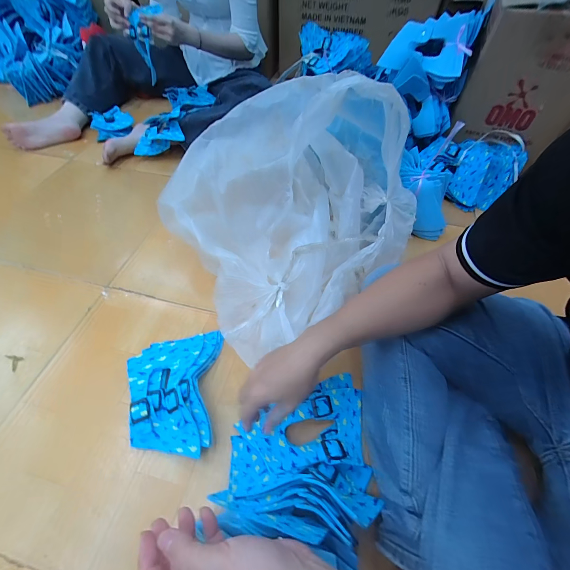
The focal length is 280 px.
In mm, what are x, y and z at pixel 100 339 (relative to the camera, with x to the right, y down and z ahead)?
(-349, 104, 537)

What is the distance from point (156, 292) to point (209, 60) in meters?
0.862

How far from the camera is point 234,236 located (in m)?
0.574

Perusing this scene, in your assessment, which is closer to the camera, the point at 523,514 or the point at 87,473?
the point at 523,514

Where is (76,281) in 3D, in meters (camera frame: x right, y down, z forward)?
(-0.450, -0.008, 0.613)

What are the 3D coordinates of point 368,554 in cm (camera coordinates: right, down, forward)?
(11.0, 35.7, 37.7)

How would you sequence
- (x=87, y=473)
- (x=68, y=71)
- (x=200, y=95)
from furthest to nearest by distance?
(x=68, y=71), (x=200, y=95), (x=87, y=473)

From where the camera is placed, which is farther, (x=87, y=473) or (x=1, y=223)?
(x=1, y=223)

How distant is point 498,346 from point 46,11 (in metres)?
1.931

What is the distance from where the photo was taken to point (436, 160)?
0.743 meters

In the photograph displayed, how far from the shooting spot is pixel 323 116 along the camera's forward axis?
0.479m

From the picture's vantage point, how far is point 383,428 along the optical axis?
0.401m

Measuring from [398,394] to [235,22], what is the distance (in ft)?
3.718

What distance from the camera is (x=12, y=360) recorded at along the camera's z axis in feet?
1.667

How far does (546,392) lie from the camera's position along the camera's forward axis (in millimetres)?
351

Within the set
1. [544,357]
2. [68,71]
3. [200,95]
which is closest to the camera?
[544,357]

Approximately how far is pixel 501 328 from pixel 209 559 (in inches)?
16.15

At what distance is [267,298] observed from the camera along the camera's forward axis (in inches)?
20.73

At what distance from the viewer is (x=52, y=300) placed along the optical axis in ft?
1.918

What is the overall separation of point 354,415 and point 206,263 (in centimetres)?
40.0

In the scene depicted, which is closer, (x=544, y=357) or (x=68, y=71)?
(x=544, y=357)

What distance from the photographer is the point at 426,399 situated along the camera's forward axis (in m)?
0.375

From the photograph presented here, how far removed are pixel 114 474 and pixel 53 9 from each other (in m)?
1.755
